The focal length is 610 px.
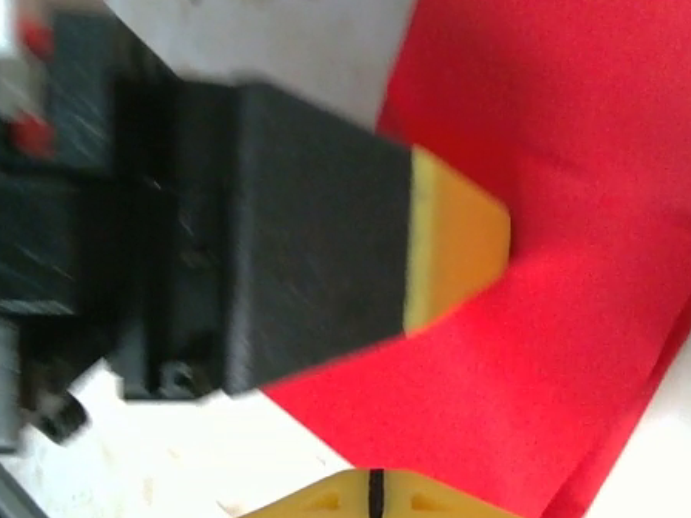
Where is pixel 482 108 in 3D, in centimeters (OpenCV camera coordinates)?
(3.3, -3.7, 14.8)

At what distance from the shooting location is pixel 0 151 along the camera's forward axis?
89 millimetres

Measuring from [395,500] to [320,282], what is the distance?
0.045 metres

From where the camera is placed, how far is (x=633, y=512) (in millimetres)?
127

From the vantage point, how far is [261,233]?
110 mm

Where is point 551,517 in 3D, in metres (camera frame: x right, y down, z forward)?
(0.049, 0.061, 0.140)

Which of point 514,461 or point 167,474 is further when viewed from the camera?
point 167,474

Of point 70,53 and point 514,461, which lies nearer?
point 70,53

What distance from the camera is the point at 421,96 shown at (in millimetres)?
159

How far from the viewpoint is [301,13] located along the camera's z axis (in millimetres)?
188

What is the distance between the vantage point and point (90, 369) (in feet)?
0.358

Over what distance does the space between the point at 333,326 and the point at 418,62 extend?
82 millimetres

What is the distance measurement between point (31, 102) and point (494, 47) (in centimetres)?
10.2

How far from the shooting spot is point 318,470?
0.192 meters

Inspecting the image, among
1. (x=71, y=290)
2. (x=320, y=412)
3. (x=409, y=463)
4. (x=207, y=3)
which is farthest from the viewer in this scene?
(x=207, y=3)

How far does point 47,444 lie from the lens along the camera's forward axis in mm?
330

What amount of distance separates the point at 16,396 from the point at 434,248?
73mm

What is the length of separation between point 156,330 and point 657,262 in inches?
3.98

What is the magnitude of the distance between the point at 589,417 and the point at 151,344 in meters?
0.095

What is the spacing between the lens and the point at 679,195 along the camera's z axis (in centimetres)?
11.9

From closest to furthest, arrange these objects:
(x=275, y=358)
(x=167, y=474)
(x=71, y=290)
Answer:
(x=71, y=290) → (x=275, y=358) → (x=167, y=474)

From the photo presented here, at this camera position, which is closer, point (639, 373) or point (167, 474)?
point (639, 373)

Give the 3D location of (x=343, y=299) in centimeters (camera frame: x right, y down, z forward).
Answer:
(0.0, 0.8, 11.3)
